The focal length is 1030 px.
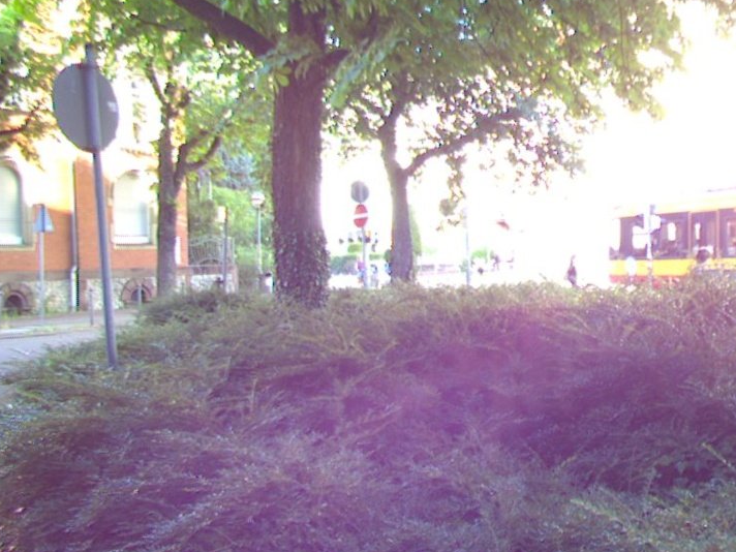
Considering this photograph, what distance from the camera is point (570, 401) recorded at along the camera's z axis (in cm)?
579

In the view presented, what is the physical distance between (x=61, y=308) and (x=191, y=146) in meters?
6.34

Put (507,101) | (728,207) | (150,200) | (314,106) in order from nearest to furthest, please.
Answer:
(314,106) → (507,101) → (728,207) → (150,200)

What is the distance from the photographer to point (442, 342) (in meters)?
5.86

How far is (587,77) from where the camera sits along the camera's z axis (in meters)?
17.0

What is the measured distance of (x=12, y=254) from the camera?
3307 centimetres

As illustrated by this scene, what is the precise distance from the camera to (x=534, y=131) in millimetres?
22064

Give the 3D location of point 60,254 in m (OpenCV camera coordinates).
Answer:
(-9.29, -0.66, 34.54)

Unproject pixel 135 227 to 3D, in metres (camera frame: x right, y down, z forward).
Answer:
(-7.55, -1.60, 36.94)

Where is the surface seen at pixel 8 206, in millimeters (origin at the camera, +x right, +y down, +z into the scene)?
(-10401, -2057, 33324)

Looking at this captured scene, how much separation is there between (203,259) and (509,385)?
3829 cm

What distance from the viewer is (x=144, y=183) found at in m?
37.0

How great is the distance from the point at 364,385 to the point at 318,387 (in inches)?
10.2

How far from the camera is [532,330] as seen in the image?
6101 millimetres

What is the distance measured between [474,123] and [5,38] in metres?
10.0

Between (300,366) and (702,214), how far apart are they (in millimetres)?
29404

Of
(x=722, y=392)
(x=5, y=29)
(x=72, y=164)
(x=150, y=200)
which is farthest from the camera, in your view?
(x=150, y=200)

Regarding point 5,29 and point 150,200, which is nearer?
point 5,29

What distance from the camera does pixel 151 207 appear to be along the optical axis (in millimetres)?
37162

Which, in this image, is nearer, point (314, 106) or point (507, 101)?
point (314, 106)

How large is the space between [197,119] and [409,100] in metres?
14.8

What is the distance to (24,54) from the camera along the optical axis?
28465 millimetres
